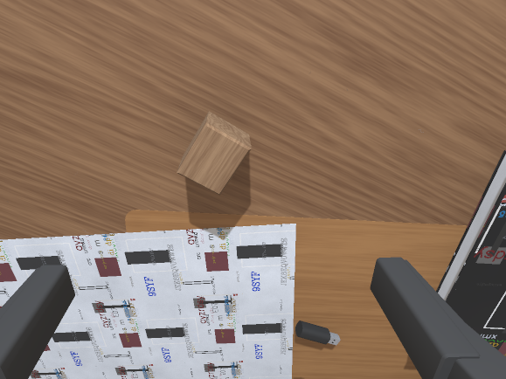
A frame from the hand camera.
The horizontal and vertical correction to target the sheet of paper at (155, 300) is 6.4 cm to the left and 15.2 cm down.
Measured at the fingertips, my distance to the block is 9.6 cm.
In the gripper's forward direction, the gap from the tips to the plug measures 11.6 cm.
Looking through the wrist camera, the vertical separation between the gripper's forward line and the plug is 18.1 cm down.
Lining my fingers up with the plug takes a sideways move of 8.7 cm to the right.
